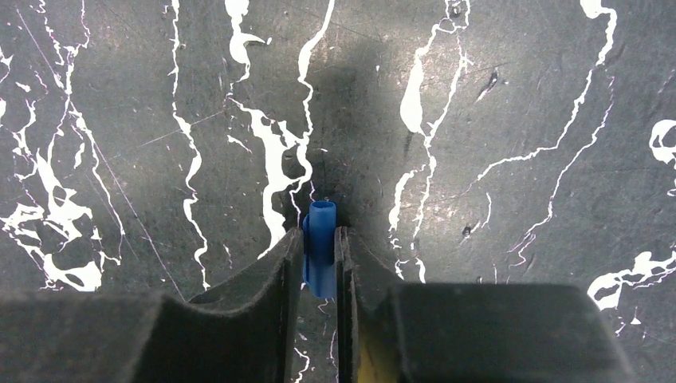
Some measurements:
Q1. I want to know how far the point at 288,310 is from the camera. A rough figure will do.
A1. 10 cm

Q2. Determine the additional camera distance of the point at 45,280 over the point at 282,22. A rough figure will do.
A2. 4 cm

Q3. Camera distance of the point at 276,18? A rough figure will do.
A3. 13 cm

